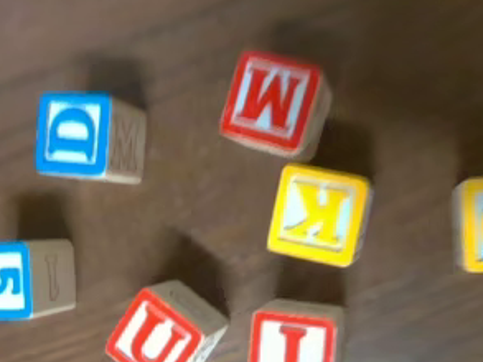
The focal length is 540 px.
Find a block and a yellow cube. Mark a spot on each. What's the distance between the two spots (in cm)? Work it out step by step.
Block: at (170, 329), depth ≈ 19.7 cm
Yellow cube: at (323, 196), depth ≈ 18.4 cm
Gap in the image plane ≈ 7.3 cm
Depth gap = 19.7 − 18.4 = 1.3 cm
Total distance = √(gap in the image plane² + depth gap²) = √(7.3² + 1.3²) = 7.4 cm
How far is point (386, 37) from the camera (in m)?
0.208
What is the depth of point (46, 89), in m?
0.238
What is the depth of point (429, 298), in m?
0.208
